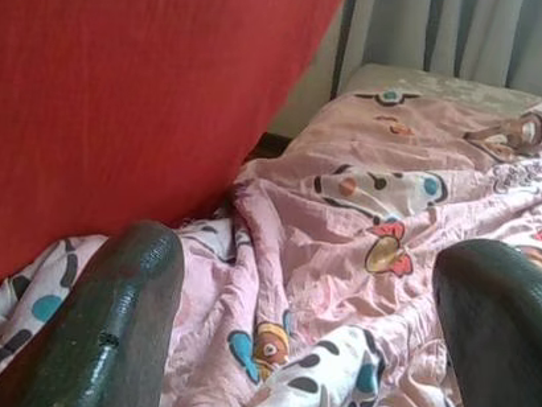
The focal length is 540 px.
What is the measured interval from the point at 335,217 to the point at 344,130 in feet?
1.10

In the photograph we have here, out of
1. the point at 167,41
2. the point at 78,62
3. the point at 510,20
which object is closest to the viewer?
the point at 78,62

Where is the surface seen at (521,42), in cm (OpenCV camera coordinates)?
(67.2, -43.0, 145.3)

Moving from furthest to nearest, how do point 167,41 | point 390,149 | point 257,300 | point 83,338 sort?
1. point 390,149
2. point 257,300
3. point 167,41
4. point 83,338

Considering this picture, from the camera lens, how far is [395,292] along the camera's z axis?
63.8 cm

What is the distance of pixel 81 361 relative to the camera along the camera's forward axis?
0.198 feet

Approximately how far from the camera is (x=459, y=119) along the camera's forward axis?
1152 millimetres

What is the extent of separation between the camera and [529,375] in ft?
0.22

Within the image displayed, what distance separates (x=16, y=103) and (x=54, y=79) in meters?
0.03

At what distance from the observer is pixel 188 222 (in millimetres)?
719

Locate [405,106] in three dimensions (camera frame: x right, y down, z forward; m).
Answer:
(0.290, -0.209, 1.173)

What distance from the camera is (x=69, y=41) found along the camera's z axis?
0.29 meters

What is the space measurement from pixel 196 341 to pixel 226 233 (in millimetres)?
246

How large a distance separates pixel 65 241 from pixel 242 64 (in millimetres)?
240

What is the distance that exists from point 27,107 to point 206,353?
0.854 ft

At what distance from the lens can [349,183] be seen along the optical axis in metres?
0.85

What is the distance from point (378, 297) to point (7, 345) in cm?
40.7

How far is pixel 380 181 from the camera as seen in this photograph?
855 millimetres

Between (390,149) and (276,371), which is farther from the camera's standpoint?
(390,149)

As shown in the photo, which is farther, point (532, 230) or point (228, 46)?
point (532, 230)

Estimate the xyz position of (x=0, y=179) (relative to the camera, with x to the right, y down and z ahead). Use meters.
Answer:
(-0.162, -0.014, 0.320)

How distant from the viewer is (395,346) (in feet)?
1.74

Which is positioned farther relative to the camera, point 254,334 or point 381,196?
point 381,196
